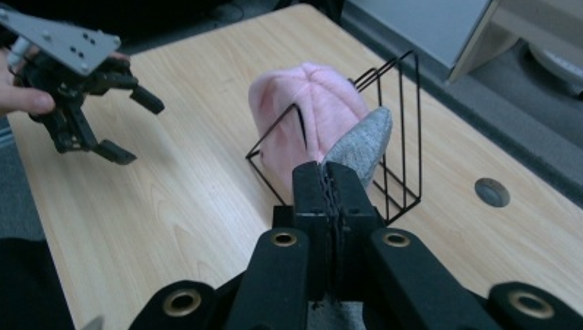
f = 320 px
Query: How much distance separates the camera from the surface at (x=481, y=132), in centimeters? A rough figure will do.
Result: Around 134 centimeters.
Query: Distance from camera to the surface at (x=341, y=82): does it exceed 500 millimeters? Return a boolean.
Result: False
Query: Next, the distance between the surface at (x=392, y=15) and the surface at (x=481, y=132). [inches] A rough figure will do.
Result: Around 29 inches.
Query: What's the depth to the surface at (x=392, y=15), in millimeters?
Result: Around 1594 millimeters.
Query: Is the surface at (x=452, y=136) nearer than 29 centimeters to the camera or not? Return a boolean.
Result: False
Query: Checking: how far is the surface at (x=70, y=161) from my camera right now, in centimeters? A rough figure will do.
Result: Around 44 centimeters.
